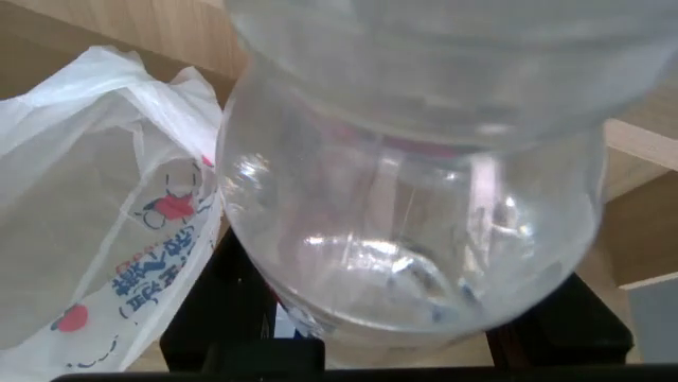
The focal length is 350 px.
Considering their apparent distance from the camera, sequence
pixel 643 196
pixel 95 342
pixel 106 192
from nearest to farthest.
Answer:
pixel 95 342 < pixel 106 192 < pixel 643 196

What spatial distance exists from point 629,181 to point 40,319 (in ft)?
2.567

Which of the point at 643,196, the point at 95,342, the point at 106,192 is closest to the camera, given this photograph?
the point at 95,342

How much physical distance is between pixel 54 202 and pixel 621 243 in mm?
782

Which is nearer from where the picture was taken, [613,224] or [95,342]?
[95,342]

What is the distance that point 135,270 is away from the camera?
38.0 cm

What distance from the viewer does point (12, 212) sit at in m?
0.382

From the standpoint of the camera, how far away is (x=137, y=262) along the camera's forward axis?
38.5 centimetres

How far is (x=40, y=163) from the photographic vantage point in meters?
0.384

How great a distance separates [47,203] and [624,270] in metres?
0.779

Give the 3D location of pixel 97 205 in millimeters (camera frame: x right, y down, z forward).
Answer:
(-285, 18, 406)

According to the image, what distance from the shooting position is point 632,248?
1.673 ft

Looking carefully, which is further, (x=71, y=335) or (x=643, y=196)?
(x=643, y=196)

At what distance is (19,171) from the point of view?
37.1 centimetres

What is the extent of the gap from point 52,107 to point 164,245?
176mm

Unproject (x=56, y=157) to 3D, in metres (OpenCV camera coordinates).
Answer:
(-0.324, -0.037, 0.393)

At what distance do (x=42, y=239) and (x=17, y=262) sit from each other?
0.030m

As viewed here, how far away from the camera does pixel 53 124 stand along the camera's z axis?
1.066 feet

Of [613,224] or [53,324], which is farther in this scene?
[613,224]

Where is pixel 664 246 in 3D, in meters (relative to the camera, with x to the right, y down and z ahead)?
(0.447, 0.078, 0.470)

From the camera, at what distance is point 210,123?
0.371 metres

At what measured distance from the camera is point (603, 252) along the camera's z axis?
0.553 meters

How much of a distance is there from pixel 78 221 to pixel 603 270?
0.737 m
